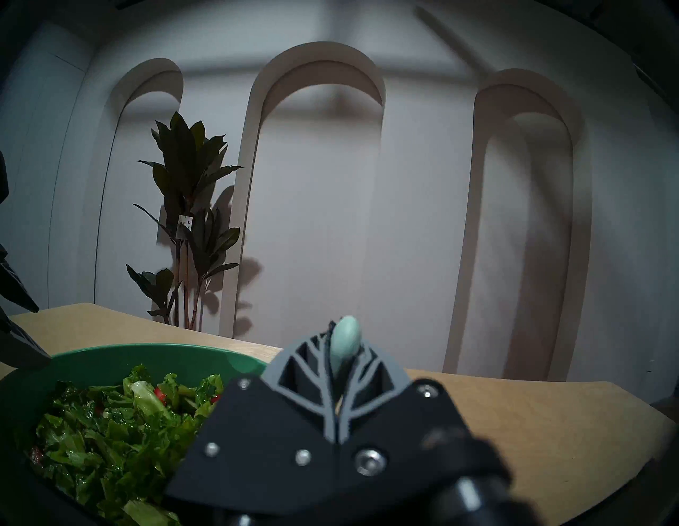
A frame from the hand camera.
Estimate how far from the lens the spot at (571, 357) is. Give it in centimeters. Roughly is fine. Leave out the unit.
125
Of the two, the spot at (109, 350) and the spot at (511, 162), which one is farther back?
spot at (511, 162)
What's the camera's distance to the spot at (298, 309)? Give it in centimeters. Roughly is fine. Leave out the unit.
162
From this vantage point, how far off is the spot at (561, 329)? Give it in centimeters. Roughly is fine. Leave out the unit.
139
